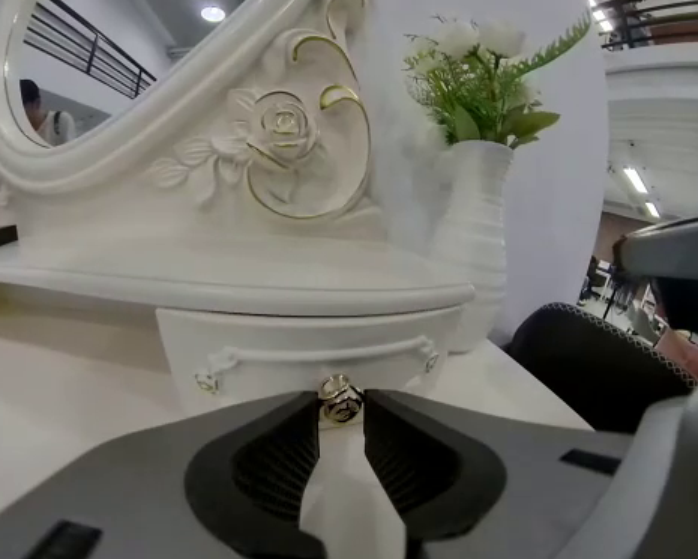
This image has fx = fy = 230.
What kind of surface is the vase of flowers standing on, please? A white tabletop
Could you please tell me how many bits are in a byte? Eight bits
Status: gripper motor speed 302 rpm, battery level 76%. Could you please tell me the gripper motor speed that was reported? The reported gripper motor speed is 302 rpm.
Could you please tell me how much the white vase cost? Can't tell from the photo
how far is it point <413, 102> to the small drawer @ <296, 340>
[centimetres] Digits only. 28.6
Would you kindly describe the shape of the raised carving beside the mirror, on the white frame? It is shaped like a rose with leaves and curling scrolls.
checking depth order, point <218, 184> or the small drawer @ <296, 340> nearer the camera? small drawer @ <296, 340>
